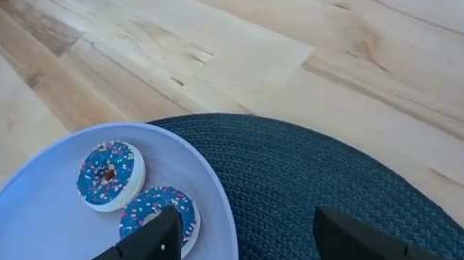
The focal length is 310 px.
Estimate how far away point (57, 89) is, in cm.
30.1
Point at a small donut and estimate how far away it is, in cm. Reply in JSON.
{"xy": [110, 181], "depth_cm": 19.8}
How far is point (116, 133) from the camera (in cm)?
21.5
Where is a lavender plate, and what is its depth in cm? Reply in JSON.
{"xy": [37, 233], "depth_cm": 21.8}
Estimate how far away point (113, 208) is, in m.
0.20
